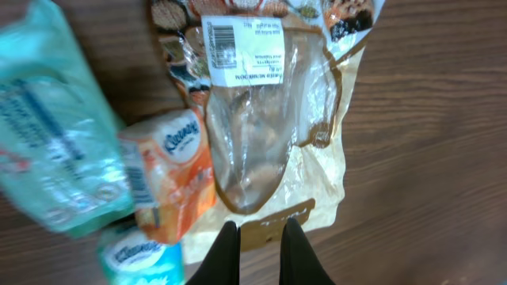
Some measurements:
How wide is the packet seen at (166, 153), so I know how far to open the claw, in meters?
Somewhere near 0.050m.
